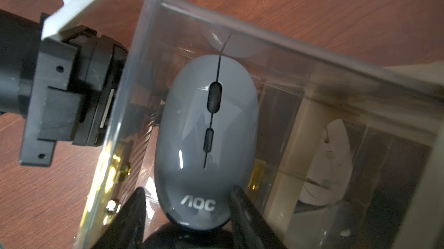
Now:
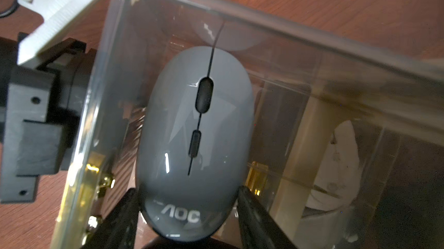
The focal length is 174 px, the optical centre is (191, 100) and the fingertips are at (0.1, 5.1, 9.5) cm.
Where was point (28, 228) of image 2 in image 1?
[38, 213]
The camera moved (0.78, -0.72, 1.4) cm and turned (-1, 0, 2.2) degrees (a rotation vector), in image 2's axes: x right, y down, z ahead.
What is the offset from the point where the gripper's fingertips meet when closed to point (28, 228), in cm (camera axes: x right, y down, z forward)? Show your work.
Same point in image 1: (38, 213)
Lens distortion: small
Without the rotation = (38, 213) rotated by (1, 0, -2.2) degrees = (44, 214)
Parallax in x = 44 − 28 = 16 px
Pixels from centre = 44 − 191 = -147 px
Depth = (focal length × move right − pixels from centre × move ahead) / parallax = (174 × 0.78 − (-147) × 1.4) / 16 = (135.72 − (-205.8)) / 16 = 341.52 / 16 = 21.3 cm
Right of the camera ≈ -20.0 cm
Down from the camera ≈ 14.8 cm
Offset = (right, down, depth) − fingertips = (-20.0, 14.8, 21.3) − (0.1, 5.1, 9.5) = (-20.1, 9.7, 11.8) cm
Between the fingers? no
